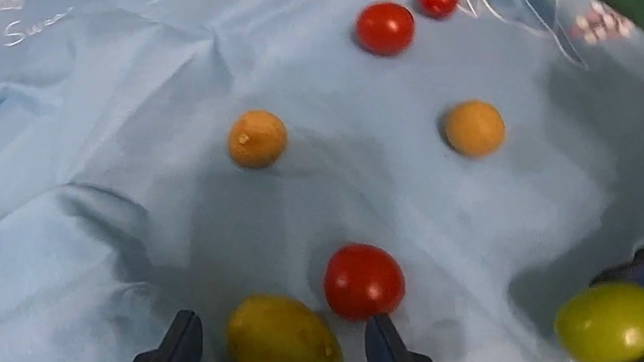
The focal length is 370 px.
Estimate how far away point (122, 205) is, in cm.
16.6
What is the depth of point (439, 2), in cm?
17.2
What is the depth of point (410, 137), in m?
0.16
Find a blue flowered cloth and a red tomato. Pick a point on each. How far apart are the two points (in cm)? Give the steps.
Blue flowered cloth: pixel (108, 135), depth: about 16.4 cm
Red tomato: pixel (365, 281), depth: about 12.4 cm
Offset across the image: about 13.2 cm
Depth offset = 16.4 - 12.4 = 4.0 cm
Straight-line distance = sqrt(offset across the image^2 + depth offset^2) = sqrt(13.2^2 + 4.0^2) = 13.8 cm
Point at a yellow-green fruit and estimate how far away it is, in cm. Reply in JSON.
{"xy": [284, 357], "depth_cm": 11.0}
